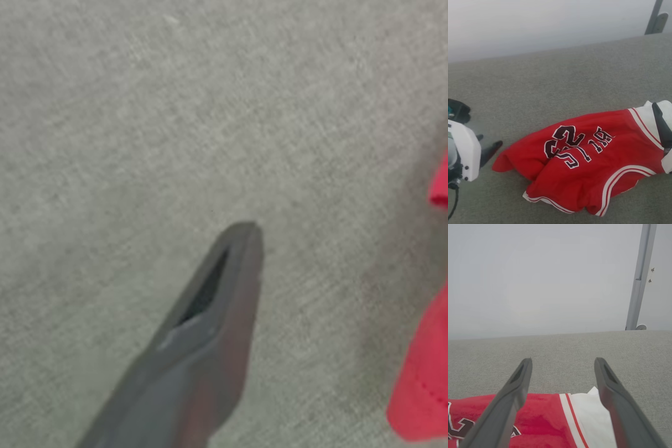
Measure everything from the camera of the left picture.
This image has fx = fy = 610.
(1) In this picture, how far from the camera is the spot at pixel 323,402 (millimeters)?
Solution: 180 millimeters
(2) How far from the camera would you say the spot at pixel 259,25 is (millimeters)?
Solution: 195 millimeters
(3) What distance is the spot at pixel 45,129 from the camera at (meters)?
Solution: 0.197 meters
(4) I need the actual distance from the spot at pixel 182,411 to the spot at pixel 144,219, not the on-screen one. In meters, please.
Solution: 0.119 meters
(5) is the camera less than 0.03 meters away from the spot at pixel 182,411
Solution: No
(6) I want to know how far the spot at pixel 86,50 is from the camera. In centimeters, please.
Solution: 20.0 centimeters
